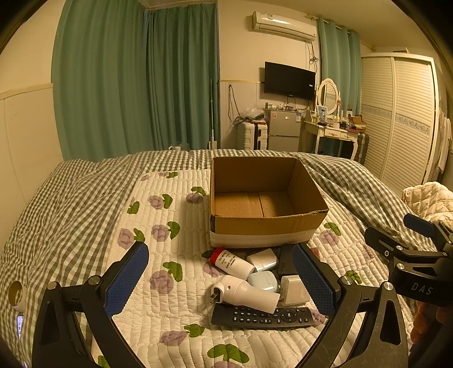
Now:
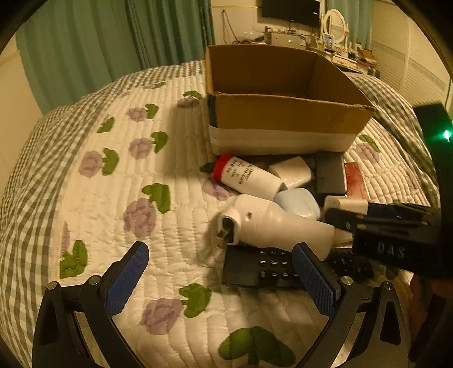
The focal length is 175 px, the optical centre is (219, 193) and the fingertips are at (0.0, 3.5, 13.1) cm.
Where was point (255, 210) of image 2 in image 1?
[233, 284]
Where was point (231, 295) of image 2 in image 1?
[216, 330]
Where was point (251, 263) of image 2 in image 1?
[229, 313]
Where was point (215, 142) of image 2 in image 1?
[213, 240]
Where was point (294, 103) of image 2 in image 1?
[265, 220]
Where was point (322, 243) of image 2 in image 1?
[270, 305]
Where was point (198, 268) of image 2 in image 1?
[197, 315]
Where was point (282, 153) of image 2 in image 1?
[258, 247]
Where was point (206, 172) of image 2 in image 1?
[205, 257]
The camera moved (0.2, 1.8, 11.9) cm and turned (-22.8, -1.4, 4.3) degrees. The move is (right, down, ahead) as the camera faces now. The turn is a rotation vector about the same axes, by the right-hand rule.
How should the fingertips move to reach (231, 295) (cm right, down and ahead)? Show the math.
In image 1: (216, 330)
Lens distortion: too large to triangulate
Depth ~ 12.7 cm
Right of the camera ~ 1.0 cm
Down from the camera ~ 8.4 cm
From the fingertips = (right, down, depth) - fingertips = (1.0, 8.4, 12.7) - (0.0, 3.5, 13.1) = (1.0, 4.9, -0.4) cm
If I closed now, would that point be between the fingertips? no
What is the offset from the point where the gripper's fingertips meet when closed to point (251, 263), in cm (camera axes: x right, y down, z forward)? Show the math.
In image 1: (229, 313)
Lens distortion: too large to triangulate
Depth ~ 13.3 cm
Right of the camera ~ 2.6 cm
Down from the camera ~ 5.6 cm
From the fingertips = (right, down, depth) - fingertips = (2.6, 5.6, 13.3) - (0.0, 3.5, 13.1) = (2.6, 2.1, 0.2) cm
If I closed now, would that point be between the fingertips? no
